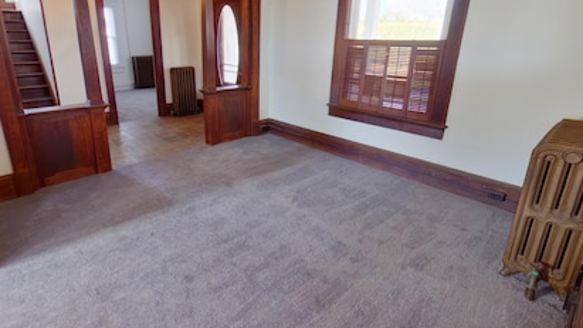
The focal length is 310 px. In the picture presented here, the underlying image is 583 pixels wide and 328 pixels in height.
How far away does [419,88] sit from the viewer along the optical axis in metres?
3.27

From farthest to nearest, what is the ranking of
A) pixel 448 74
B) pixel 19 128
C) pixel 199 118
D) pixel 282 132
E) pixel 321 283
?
pixel 199 118 > pixel 282 132 > pixel 448 74 > pixel 19 128 > pixel 321 283

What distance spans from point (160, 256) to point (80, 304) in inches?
20.9

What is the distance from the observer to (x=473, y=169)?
319cm

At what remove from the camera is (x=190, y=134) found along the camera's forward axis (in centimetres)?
465

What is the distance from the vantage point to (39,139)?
262 cm

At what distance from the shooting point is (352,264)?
7.22 feet

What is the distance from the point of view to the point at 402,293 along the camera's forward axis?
202cm

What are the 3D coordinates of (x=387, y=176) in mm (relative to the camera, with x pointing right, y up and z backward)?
(985, -115, -3580)

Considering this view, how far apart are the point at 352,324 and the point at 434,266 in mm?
794

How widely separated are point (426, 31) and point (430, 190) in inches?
78.5

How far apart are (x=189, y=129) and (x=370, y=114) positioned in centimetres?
281

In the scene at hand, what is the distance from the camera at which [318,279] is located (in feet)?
6.71

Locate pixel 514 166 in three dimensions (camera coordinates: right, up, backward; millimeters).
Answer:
(1848, 1, -2999)

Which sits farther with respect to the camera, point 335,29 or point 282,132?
point 282,132

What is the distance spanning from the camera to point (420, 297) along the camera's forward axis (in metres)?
2.00

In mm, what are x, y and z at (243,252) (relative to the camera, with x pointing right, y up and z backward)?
(-359, -600, -2205)

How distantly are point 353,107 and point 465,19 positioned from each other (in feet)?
4.35

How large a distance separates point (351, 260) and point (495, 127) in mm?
1827

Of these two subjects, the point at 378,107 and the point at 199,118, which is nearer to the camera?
the point at 378,107

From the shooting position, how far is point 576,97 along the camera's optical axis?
259 cm

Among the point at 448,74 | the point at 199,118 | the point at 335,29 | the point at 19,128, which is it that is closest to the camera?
the point at 19,128

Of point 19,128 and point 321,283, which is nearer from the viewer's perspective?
point 321,283
